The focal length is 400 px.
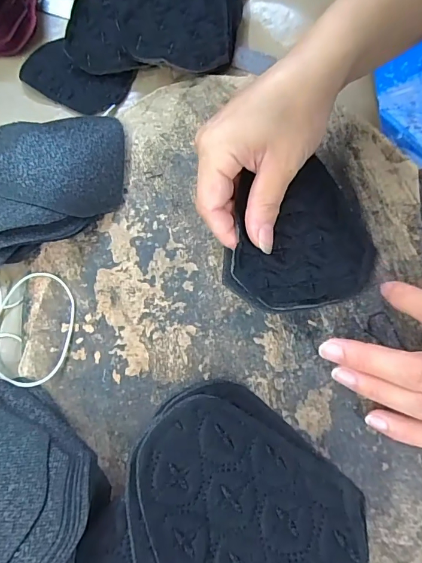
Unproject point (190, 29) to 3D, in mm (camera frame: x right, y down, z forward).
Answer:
(-18, -217, 330)

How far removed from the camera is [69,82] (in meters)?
0.343

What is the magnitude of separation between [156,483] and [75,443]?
0.165 ft

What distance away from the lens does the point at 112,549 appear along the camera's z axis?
20.8 cm

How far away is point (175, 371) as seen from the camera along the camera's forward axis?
25.2cm

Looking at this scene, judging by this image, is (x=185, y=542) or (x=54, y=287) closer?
(x=185, y=542)

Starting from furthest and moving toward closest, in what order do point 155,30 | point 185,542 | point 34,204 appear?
point 155,30
point 34,204
point 185,542

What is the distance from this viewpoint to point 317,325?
0.262 meters

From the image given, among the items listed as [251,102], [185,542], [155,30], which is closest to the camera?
[185,542]

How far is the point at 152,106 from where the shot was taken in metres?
0.322

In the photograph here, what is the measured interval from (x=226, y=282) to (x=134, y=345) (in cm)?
7.3

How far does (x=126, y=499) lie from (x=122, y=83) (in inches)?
12.59

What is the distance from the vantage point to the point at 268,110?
0.732 feet

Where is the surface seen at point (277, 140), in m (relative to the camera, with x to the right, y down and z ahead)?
(0.038, -0.081, 0.228)

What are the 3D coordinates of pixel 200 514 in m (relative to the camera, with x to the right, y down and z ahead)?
(-0.005, 0.110, 0.200)

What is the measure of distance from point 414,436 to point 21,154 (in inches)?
11.90

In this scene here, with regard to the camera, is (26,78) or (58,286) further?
(26,78)

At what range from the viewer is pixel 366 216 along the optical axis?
0.944 feet

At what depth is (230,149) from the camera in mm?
228

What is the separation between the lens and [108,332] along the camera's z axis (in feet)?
0.853

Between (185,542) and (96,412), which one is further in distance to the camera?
(96,412)

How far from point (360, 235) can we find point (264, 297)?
8.3 cm

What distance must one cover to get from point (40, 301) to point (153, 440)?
0.123 meters
